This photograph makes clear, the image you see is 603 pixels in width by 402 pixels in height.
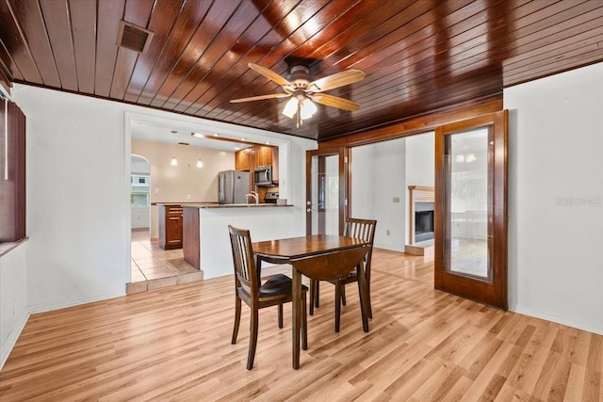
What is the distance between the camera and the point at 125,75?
8.10ft

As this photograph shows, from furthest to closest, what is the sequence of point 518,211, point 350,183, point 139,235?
point 139,235, point 350,183, point 518,211

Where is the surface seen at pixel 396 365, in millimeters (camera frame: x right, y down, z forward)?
(645, 1123, 1845)

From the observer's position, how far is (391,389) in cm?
162

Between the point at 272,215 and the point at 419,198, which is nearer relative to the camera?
the point at 272,215

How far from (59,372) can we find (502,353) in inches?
120

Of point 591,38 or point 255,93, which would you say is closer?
point 591,38

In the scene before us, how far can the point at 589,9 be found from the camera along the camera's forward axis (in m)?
1.62

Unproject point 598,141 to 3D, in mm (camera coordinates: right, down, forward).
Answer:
(2470, -493, 2250)

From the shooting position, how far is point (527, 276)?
8.65ft

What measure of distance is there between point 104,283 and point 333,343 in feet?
8.52

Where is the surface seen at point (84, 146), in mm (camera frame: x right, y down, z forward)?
(-2333, -587, 2908)

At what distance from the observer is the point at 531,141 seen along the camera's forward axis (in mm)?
2602

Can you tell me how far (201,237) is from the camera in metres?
3.72

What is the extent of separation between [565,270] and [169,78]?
13.2ft

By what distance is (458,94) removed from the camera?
9.55 ft

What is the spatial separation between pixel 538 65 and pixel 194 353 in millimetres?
3611

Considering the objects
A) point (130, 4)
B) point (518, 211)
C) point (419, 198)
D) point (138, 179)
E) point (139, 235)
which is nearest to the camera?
point (130, 4)

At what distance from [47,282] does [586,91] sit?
17.3ft

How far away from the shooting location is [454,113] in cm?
324

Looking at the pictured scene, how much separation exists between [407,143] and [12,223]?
573cm

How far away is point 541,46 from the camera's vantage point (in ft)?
6.58
